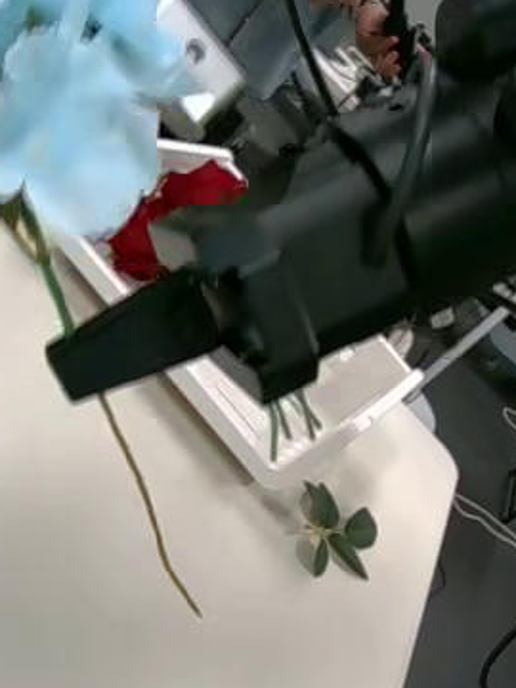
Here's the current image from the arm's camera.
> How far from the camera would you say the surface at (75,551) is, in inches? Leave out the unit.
20.0
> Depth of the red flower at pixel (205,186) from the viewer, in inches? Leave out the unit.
30.6
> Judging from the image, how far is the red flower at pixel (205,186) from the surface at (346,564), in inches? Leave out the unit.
15.8
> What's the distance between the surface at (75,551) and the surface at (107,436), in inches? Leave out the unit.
5.1
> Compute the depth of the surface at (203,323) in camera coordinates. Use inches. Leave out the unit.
11.6
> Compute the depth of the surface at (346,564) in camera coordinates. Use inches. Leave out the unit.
28.2
